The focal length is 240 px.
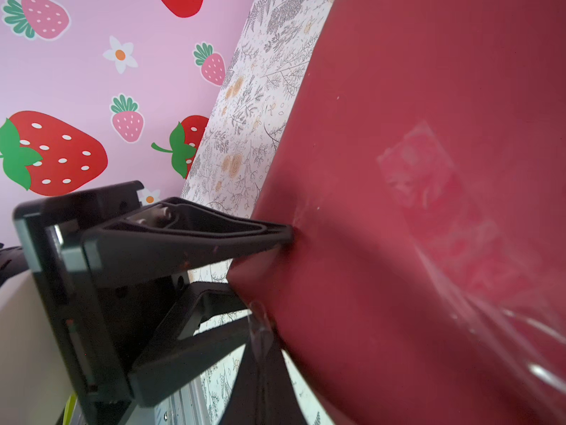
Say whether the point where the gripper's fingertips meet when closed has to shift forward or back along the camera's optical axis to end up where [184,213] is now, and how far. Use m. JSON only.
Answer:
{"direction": "forward", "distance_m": 0.033}

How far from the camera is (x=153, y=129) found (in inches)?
21.89

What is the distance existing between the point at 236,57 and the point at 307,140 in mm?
488

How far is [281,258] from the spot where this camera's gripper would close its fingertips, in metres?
0.035

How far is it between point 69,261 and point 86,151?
0.577 m

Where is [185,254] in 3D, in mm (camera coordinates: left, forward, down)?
(39, 92, 15)

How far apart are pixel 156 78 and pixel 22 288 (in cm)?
58.3

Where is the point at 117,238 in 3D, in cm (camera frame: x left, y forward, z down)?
(6.1, 8.3, 0.9)

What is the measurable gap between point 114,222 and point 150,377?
0.200ft

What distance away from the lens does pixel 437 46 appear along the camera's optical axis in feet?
0.256

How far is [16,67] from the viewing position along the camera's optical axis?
1.322 feet

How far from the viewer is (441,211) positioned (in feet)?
0.218

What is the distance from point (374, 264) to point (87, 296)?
10.4 centimetres

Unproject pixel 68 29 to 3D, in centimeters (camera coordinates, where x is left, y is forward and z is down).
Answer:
(41.9, 42.3, -33.4)

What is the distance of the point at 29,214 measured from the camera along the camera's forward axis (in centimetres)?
8.0

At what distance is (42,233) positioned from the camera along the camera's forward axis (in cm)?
8.4

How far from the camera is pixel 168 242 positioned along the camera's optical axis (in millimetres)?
89

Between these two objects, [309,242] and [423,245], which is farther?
[309,242]

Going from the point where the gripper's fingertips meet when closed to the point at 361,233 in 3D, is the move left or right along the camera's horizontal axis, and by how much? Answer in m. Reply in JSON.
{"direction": "right", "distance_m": 0.036}

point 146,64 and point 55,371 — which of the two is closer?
point 55,371

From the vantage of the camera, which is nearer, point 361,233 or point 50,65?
point 361,233

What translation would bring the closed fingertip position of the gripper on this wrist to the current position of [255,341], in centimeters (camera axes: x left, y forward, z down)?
(0.1, -1.1, -0.6)

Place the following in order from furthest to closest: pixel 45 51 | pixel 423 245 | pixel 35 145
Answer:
pixel 35 145 → pixel 45 51 → pixel 423 245

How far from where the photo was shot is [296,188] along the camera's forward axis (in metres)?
0.121

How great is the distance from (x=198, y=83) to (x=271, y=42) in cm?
27.3

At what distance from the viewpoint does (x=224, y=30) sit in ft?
1.836

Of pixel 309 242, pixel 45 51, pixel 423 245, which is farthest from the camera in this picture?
pixel 45 51
